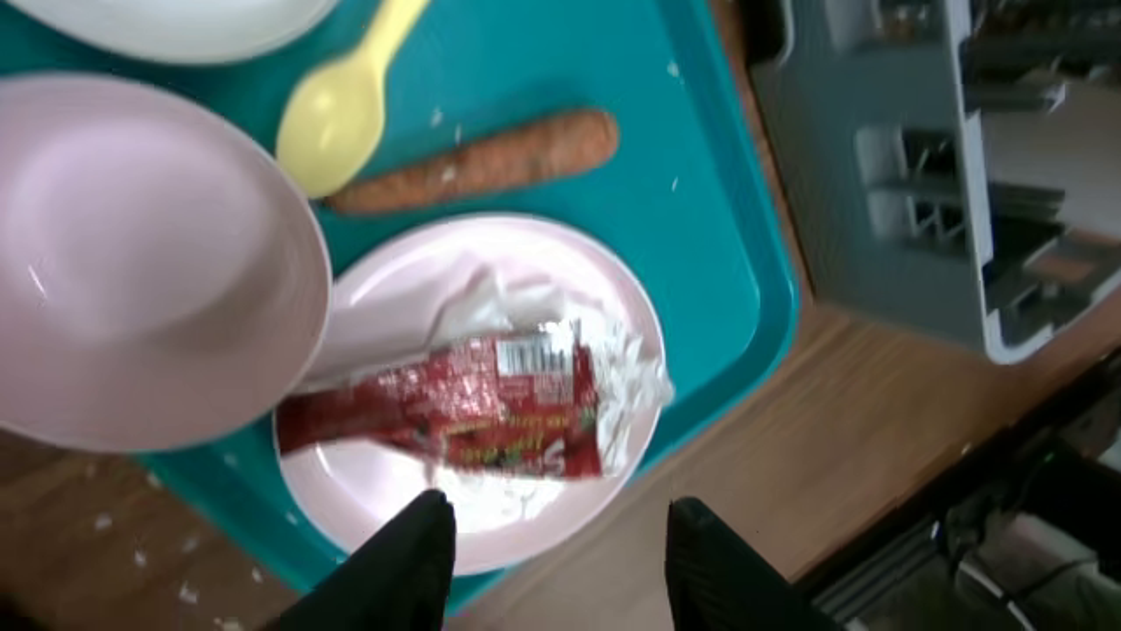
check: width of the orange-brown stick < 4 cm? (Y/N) Y
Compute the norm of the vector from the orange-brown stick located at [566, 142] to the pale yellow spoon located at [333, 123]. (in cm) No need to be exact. about 9 cm
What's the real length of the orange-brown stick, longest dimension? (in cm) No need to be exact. about 12 cm
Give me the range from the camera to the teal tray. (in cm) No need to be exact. about 24 cm
